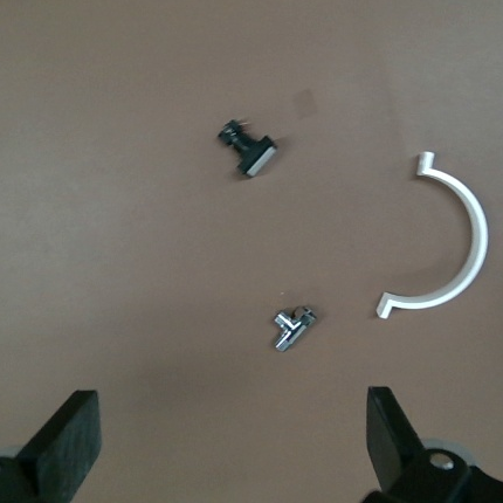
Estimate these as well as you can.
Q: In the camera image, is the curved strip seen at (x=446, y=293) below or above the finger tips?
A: Above
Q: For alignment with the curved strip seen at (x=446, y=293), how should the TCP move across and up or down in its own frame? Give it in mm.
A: Right 216 mm and down 43 mm
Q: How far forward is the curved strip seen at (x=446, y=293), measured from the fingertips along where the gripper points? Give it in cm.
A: Approx. 34.7 cm
